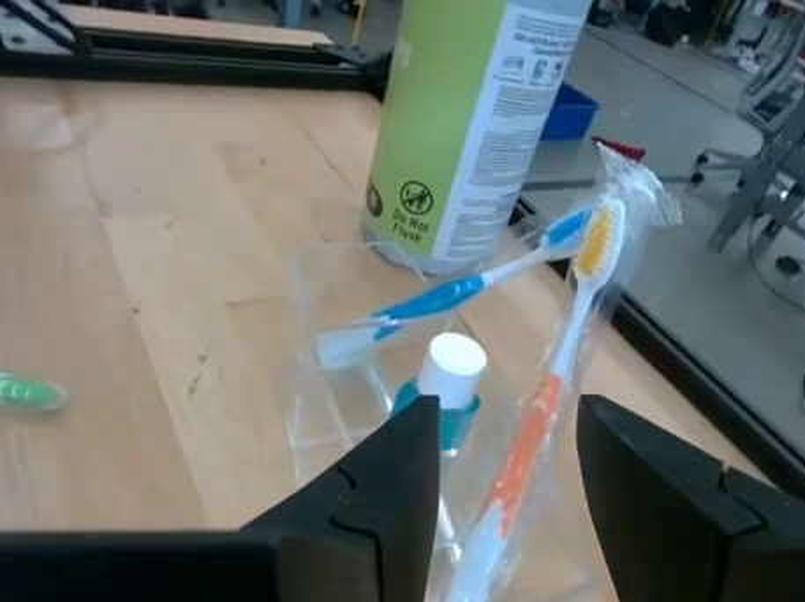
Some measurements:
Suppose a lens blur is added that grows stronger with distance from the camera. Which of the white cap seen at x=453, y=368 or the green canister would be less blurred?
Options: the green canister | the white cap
the white cap
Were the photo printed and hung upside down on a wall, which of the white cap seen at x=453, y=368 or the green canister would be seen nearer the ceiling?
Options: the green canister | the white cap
the white cap
